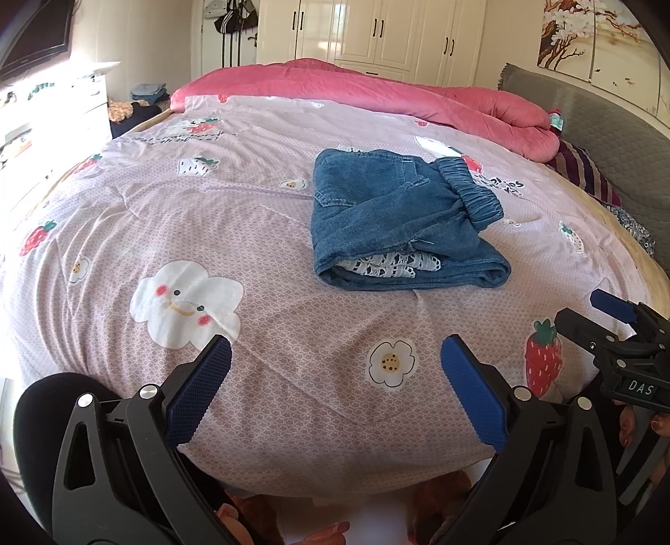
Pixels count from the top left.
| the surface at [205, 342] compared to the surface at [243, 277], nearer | The surface at [205, 342] |
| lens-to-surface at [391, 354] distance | 16 cm |
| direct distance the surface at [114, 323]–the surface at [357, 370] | 18 cm |
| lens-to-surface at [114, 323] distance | 14 cm |
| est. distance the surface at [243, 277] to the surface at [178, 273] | 5 cm |
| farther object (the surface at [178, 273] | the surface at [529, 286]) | The surface at [529, 286] |
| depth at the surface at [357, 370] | 15 cm |
